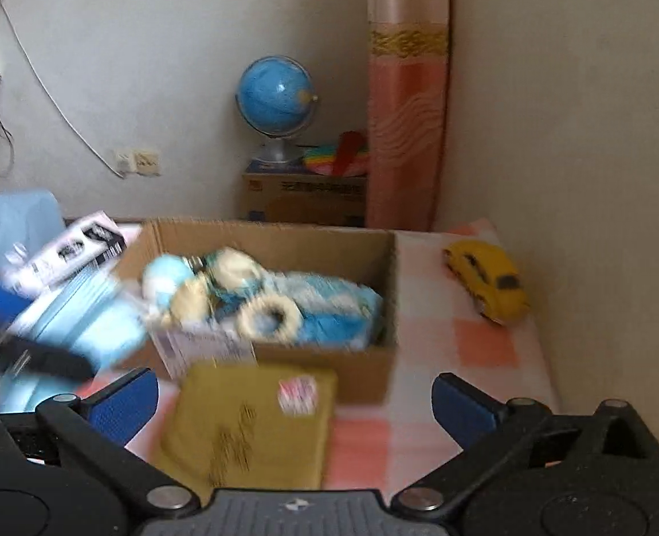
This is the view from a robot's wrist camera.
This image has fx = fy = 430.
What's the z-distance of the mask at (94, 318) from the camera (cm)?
about 15.9 centimeters
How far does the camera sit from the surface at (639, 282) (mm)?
about 215 millimeters
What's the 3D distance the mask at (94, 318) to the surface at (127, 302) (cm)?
about 1.7 centimeters
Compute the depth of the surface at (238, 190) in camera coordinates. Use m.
about 1.358 meters
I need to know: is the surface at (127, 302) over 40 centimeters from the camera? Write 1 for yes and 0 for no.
0
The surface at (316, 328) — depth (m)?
about 0.307 meters
